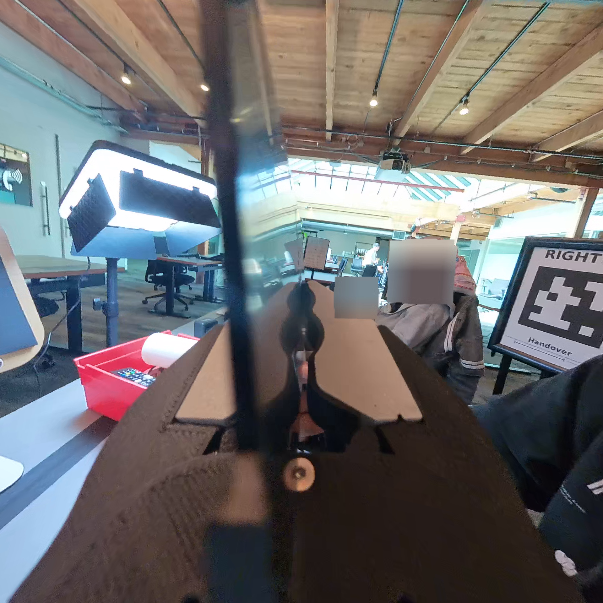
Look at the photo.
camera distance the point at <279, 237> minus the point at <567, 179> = -4.22 m
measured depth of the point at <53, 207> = 4.27 m
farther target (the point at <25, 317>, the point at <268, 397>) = The point at <25, 317>
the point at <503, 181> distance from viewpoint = 4.62 m
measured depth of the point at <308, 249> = 2.66 m
